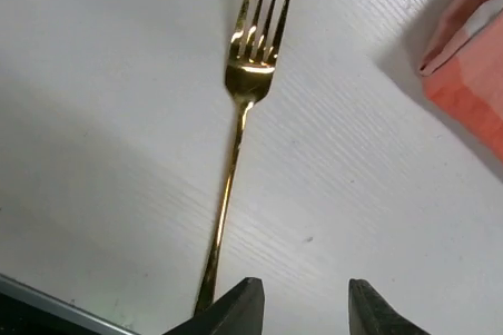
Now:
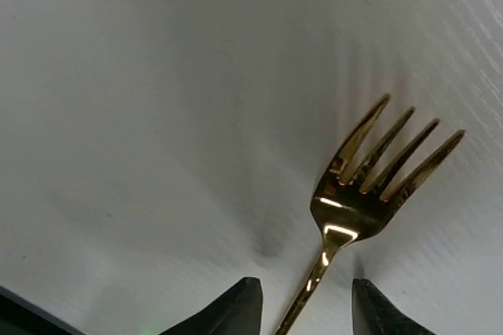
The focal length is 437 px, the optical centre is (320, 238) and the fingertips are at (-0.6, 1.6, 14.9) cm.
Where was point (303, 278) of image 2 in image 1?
[228, 149]
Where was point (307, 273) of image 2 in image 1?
[229, 143]
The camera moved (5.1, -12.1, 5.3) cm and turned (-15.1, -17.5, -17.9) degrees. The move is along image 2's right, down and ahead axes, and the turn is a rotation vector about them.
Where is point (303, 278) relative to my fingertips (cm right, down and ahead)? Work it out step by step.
In image 1: (228, 149)
Lens distortion: small
With the camera's turn undone = (228, 149) rotated by (15.1, 17.5, 17.9) degrees = (413, 16)
Parallax in y = 16 - 278 = -262 px
Pixels from centre = 16 - 238 = -222 px
Depth = (focal length · move down - pixels from centre · move ahead) / parallax = (437 · (-12.1) - (-222) · 5.3) / (-262) = (-5287.7 - (-1176.6)) / (-262) = -4111.1 / (-262) = 15.7 cm
Right of the camera = (x - centre x) · depth / focal length = (303 - 320) · 15.7 / 437 = -0.6 cm
Down from the camera = (y - centre y) · depth / focal length = (278 - 238) · 15.7 / 437 = 1.4 cm
Offset = (right, down, depth) - fingertips = (-0.6, 1.4, 15.7) - (-0.6, 1.6, 14.9) = (0.0, -0.2, 0.8) cm
If I closed now, would that point be between the fingertips? maybe
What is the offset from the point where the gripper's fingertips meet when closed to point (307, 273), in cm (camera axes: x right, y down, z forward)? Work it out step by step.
In image 1: (229, 143)
Lens distortion: small
With the camera's turn undone = (229, 143) rotated by (15.1, 17.5, 17.9) degrees = (416, 9)
Parallax in y = 9 - 273 = -264 px
Pixels from centre = 9 - 238 = -229 px
Depth = (focal length · move down - pixels from centre · move ahead) / parallax = (437 · (-12.1) - (-229) · 5.3) / (-264) = (-5287.7 - (-1213.7)) / (-264) = -4074 / (-264) = 15.4 cm
Right of the camera = (x - centre x) · depth / focal length = (307 - 320) · 15.4 / 437 = -0.5 cm
Down from the camera = (y - centre y) · depth / focal length = (273 - 238) · 15.4 / 437 = 1.2 cm
Offset = (right, down, depth) - fingertips = (-0.5, 1.2, 15.4) - (-0.6, 1.6, 14.9) = (0.1, -0.4, 0.5) cm
If I closed now, would that point be between the fingertips? maybe
